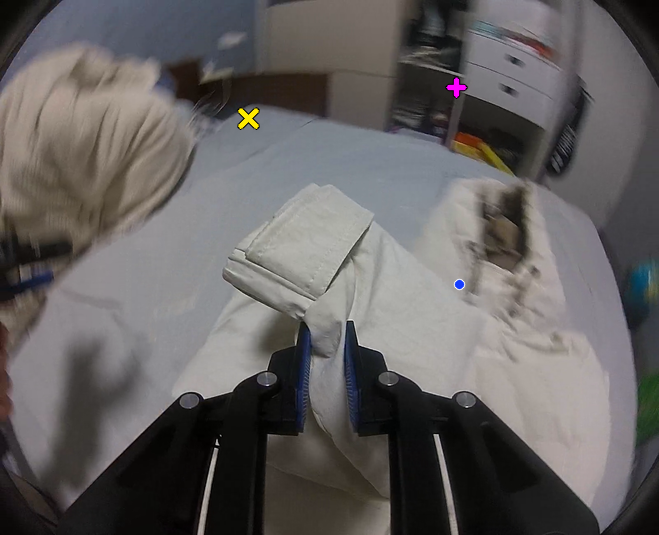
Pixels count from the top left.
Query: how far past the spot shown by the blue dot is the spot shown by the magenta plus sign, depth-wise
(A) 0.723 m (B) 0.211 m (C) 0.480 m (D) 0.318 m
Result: (A)
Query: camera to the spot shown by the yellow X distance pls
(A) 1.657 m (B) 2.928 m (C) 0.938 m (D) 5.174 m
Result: (C)
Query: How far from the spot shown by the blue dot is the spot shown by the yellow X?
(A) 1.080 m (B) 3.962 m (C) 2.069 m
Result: (A)
